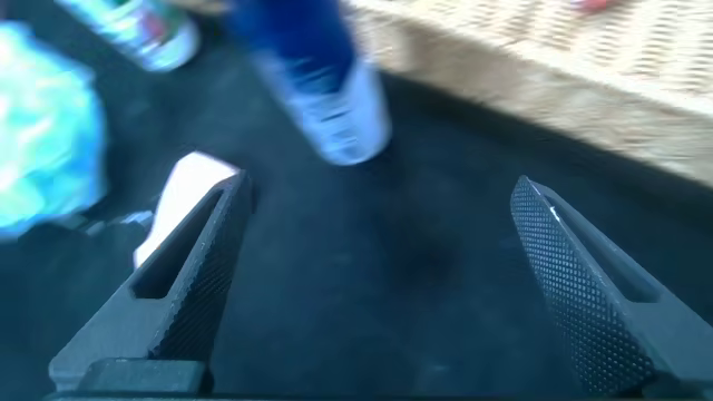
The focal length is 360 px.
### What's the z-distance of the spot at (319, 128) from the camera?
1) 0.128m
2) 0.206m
2

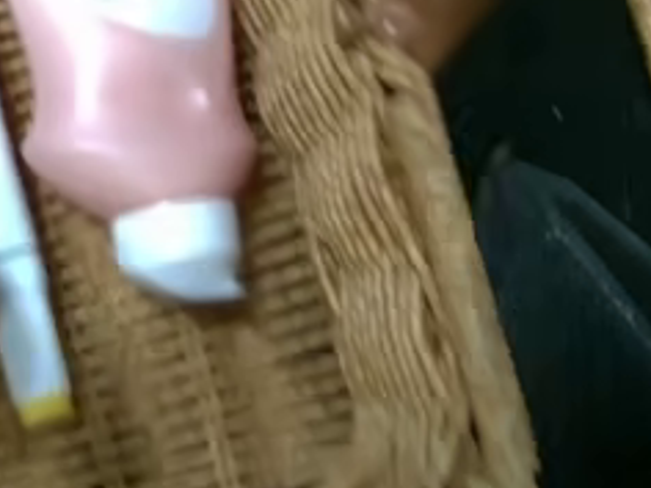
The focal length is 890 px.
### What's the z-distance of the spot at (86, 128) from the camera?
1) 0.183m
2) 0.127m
1

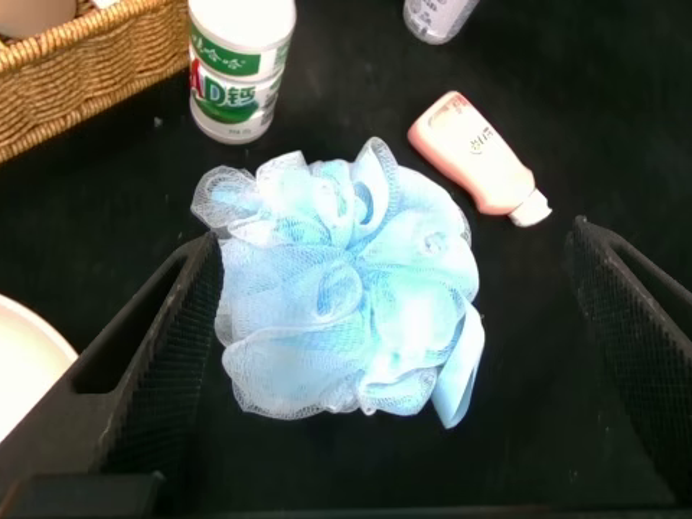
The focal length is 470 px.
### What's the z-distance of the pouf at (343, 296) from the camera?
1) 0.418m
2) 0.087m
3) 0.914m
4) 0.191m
4

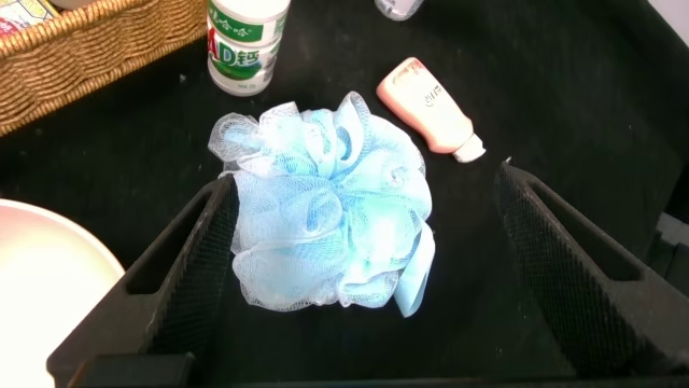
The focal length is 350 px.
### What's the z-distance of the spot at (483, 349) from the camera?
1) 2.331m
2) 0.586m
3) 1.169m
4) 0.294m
4

